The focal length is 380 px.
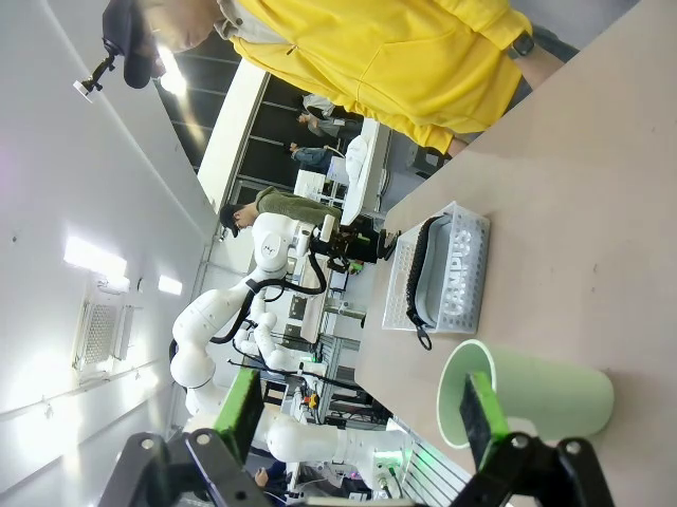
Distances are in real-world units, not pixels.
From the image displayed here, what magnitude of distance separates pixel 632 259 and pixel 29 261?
246.6 cm

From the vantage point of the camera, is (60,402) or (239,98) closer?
(60,402)

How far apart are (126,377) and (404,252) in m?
3.575

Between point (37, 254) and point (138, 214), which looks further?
point (138, 214)

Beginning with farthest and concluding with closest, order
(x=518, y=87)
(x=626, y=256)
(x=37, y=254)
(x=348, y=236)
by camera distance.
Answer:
(x=37, y=254) > (x=348, y=236) > (x=518, y=87) > (x=626, y=256)

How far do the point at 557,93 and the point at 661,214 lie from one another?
0.279 m

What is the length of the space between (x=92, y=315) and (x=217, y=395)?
7.260 feet

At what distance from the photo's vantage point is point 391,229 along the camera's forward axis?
4.004 ft

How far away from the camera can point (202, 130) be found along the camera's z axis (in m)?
5.442

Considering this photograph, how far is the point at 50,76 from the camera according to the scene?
4.754 feet

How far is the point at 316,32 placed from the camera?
610 millimetres

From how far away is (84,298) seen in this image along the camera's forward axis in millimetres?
2359

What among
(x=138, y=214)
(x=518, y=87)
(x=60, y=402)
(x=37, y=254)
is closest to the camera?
(x=518, y=87)

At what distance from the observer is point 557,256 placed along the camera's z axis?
415mm

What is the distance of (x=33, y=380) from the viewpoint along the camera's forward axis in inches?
69.56

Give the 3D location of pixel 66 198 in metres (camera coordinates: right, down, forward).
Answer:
(-1.712, -0.404, 1.950)

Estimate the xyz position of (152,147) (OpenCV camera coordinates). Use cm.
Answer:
(-165.7, -102.4, 302.5)

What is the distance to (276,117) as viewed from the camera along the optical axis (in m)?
5.979

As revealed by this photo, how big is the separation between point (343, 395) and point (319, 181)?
320.7 cm

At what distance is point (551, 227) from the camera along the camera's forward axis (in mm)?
437

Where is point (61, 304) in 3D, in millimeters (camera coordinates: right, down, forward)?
(-1853, 284, 2078)

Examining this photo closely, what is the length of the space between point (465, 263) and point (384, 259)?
24.50 inches

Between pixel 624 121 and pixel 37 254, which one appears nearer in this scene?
pixel 624 121
